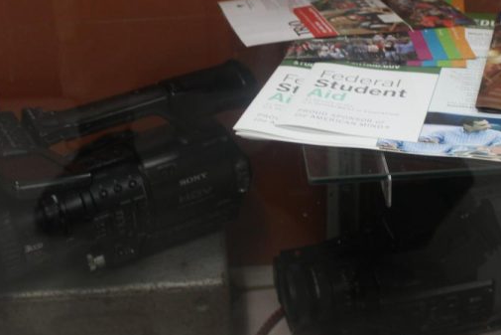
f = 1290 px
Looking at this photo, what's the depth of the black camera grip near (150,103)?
45.1 inches.
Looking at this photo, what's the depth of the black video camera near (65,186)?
42.4 inches.
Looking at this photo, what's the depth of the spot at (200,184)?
44.7 inches.
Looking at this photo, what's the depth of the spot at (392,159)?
38.7 inches.
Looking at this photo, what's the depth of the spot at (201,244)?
46.1 inches.
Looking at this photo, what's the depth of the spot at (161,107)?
45.2 inches.
